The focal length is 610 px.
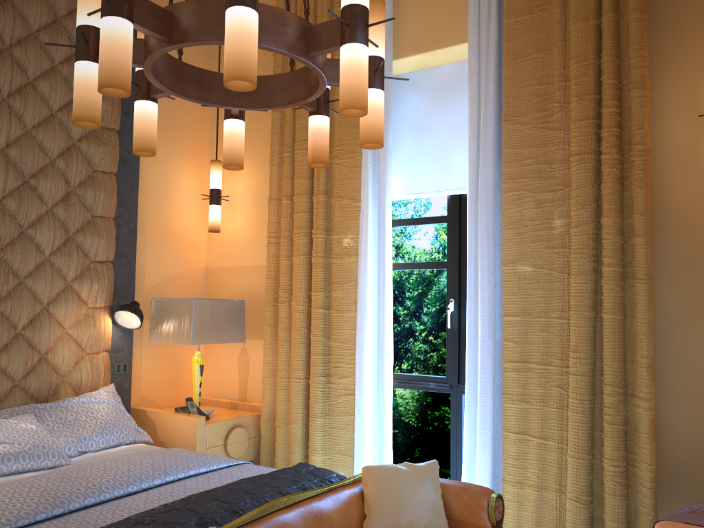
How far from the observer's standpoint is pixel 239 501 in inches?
94.2

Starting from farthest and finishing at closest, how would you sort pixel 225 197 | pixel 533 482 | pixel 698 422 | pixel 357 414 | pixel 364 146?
1. pixel 225 197
2. pixel 357 414
3. pixel 533 482
4. pixel 698 422
5. pixel 364 146

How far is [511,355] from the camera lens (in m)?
3.30

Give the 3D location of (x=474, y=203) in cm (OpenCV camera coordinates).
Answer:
(71, -42, 351)

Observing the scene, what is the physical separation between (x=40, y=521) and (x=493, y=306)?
2.36 metres

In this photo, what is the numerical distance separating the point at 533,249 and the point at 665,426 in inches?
42.7

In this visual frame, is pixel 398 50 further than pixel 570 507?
Yes

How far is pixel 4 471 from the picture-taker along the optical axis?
2900 mm

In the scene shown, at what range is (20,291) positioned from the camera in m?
3.48

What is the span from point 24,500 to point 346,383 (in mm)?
1938

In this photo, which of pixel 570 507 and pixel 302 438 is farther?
pixel 302 438

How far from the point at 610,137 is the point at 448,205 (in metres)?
1.19

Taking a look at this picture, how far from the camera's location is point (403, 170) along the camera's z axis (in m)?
4.14

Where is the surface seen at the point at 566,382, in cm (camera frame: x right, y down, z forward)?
(110, 54, 314)

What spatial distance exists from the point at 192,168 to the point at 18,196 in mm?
1441

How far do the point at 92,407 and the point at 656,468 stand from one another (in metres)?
3.11

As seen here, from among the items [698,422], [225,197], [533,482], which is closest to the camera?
[698,422]

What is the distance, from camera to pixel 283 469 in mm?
2906

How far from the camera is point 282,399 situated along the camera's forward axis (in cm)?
404

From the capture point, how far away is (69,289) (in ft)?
12.3

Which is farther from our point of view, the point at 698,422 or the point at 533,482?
the point at 533,482

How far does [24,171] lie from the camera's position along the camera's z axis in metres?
3.52

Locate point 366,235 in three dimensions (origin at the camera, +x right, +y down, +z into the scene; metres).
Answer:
(0.09, -0.26, 3.82)
